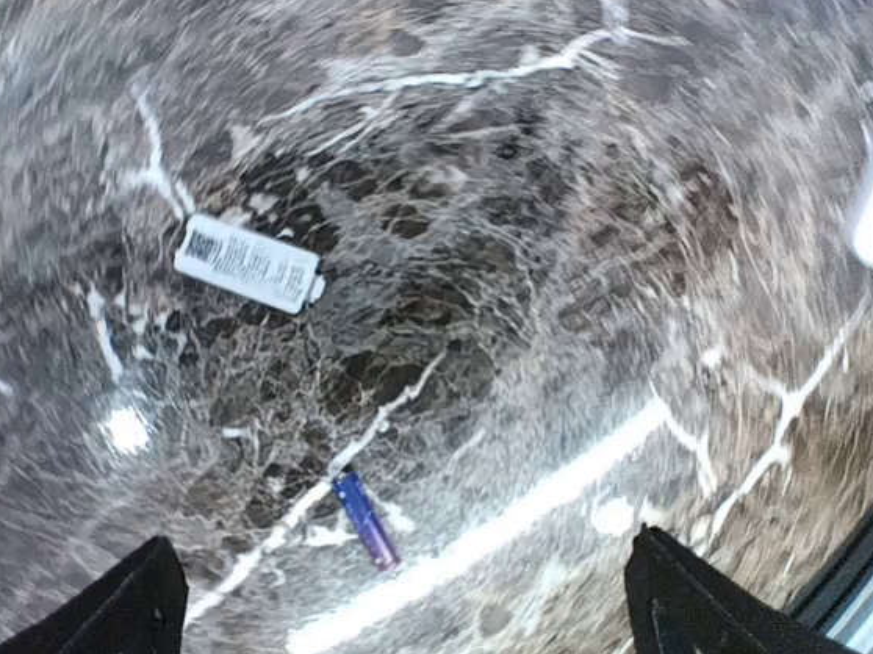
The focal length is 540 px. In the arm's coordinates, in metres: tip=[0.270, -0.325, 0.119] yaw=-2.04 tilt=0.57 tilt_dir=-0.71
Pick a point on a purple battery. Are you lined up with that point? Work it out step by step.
Purple battery: pixel (348, 485)
Where the gripper would land: (362, 461)
Offset right in the picture ≈ -0.006 m
Offset up in the picture ≈ -0.010 m
Picture right, in the arm's axes = (cos(yaw), sin(yaw)) = (cos(-2.04), sin(-2.04)) = (-0.452, -0.892)
Picture up, in the arm's axes = (-sin(yaw), cos(yaw)) = (0.892, -0.452)
Move = offset right × picture right + offset up × picture up = -0.006 × (-0.452, -0.892) + (-0.010) × (0.892, -0.452) = (-0.006, 0.010) m
Target = tip + move = (0.270, -0.325) + (-0.006, 0.010) = (0.264, -0.315) m
Length of the move = √((-0.006)² + 0.010²) = 0.012 m
Lined up (within 0.02 m)? 0.012 < 0.02, so yes
